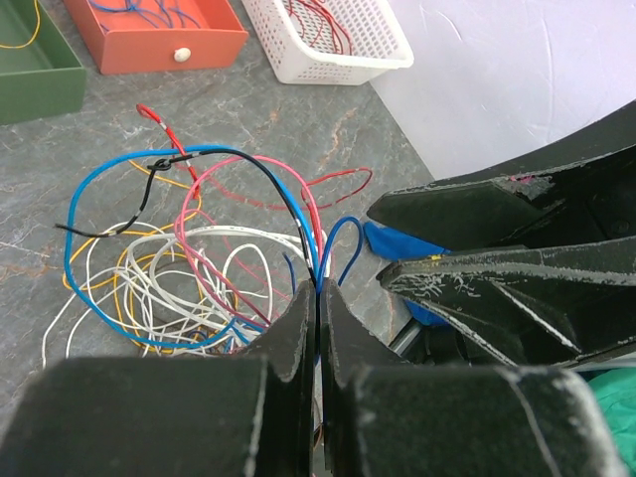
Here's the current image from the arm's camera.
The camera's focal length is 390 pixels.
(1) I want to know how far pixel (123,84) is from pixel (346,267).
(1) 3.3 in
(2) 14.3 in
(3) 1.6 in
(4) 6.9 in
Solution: 2
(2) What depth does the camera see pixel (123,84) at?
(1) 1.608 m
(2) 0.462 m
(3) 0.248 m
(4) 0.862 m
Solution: 2
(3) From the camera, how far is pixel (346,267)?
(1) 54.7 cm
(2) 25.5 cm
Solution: 1
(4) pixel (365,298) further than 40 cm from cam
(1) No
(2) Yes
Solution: 2
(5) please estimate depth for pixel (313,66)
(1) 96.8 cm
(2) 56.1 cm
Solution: 2
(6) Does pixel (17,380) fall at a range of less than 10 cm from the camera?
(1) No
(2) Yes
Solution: 1
